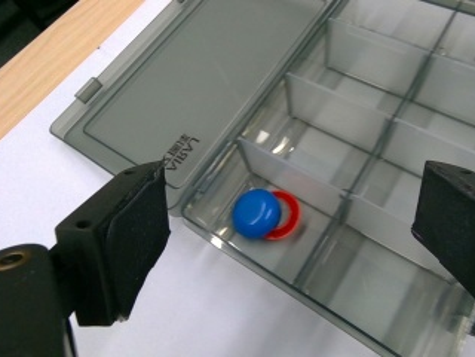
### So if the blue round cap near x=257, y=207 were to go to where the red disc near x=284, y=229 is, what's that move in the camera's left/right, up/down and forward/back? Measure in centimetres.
1.5 centimetres to the right, 1.3 centimetres down and 0.4 centimetres forward

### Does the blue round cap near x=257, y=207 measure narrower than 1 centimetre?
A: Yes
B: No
B: No

